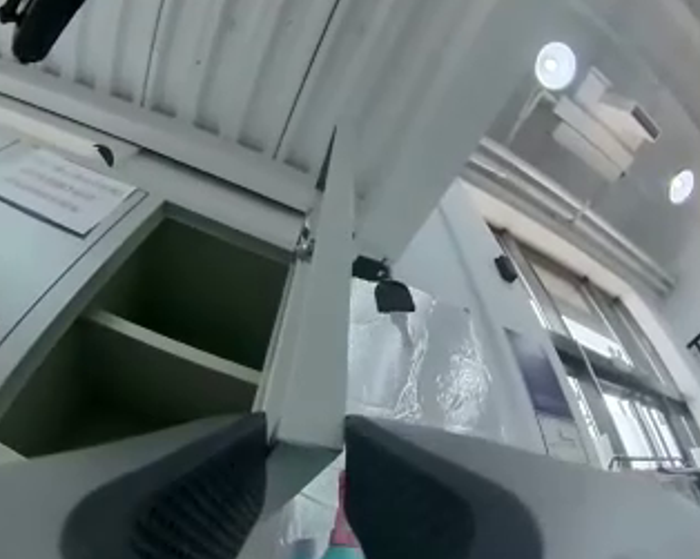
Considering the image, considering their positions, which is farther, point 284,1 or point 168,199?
point 284,1

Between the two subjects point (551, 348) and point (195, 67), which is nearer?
point (195, 67)

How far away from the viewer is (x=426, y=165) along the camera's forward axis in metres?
1.39

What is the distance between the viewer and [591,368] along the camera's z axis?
2.54 m

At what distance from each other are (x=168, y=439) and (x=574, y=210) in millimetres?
5153

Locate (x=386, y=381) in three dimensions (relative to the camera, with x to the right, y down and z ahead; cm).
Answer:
(6.4, 17.5, 57.0)

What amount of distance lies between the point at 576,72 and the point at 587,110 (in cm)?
47.1

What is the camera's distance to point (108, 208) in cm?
42.5

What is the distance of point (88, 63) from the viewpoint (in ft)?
3.90

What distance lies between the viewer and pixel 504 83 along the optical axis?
1157 millimetres

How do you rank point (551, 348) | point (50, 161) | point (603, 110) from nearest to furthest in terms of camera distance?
point (50, 161)
point (551, 348)
point (603, 110)

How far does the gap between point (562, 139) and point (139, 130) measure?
445.5 centimetres

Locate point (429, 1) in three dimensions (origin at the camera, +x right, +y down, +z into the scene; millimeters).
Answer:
(361, -1124, 1120)

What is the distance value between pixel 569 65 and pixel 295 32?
148.42 inches

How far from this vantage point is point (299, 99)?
139.1 centimetres

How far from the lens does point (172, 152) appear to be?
1.32 metres

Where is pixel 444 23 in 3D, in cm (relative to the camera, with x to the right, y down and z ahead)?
(42.7, -105.0, 117.3)

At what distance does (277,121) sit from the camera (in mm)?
1454

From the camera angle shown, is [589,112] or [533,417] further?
[589,112]

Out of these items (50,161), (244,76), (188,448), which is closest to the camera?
(188,448)

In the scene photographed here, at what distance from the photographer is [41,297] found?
0.29 metres

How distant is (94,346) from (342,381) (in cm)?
43.4

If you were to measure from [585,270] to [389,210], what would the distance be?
4.41m
